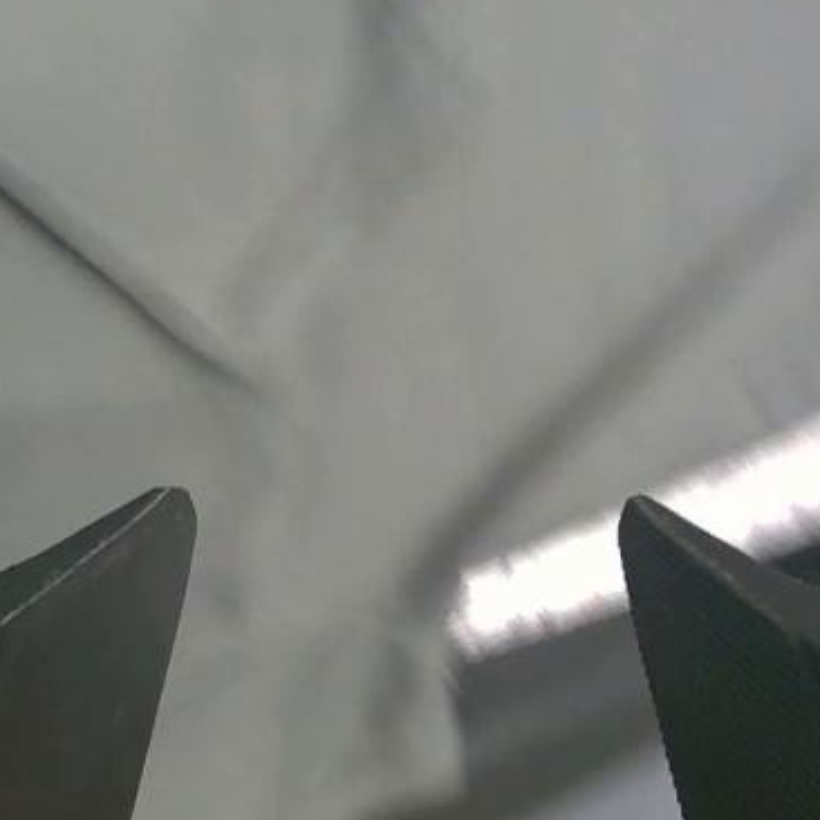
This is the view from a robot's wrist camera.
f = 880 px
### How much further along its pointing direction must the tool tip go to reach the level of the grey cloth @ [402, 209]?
About 139 mm.

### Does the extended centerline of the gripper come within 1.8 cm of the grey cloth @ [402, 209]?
No.

